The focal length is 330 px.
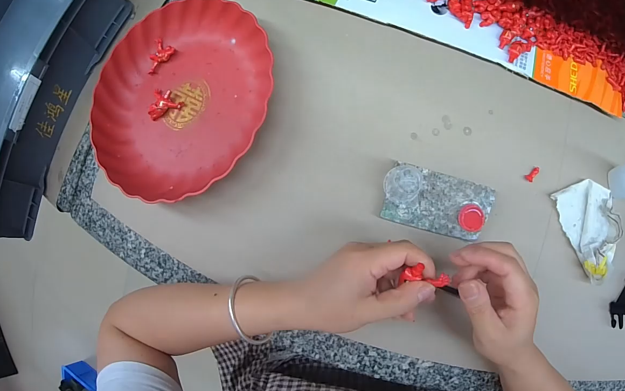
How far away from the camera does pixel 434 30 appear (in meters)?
0.351

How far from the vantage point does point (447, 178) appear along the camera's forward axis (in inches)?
12.78

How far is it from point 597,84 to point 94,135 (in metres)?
0.694

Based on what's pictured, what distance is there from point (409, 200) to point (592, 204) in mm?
248

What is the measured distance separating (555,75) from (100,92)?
2.022ft

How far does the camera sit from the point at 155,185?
1.216 feet

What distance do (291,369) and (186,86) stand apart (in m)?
0.404

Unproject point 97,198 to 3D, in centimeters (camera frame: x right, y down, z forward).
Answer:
(-31.4, 1.9, 41.0)

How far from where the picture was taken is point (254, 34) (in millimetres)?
344

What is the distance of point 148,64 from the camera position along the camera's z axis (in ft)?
1.319

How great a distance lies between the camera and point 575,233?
315 millimetres

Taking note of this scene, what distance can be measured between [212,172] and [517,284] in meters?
0.327

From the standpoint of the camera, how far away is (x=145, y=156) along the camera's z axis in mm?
393

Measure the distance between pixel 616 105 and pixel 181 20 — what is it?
629 mm

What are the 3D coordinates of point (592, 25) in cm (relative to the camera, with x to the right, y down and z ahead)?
(41.1, -24.1, 31.3)

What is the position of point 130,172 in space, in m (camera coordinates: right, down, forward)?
(-0.225, -0.018, 0.364)

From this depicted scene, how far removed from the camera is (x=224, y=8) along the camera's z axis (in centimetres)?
35.1

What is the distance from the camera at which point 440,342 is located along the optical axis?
324mm
